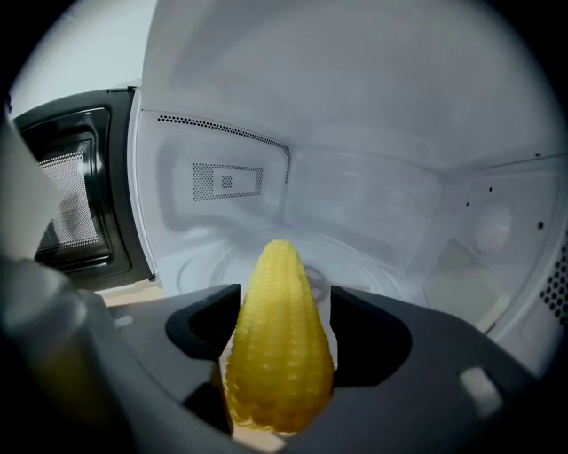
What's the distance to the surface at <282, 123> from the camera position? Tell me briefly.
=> 18.7 centimetres.
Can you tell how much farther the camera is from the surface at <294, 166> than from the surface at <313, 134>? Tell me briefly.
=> by 8.3 centimetres
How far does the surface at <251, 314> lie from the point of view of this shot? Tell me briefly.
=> 6.7 centimetres.
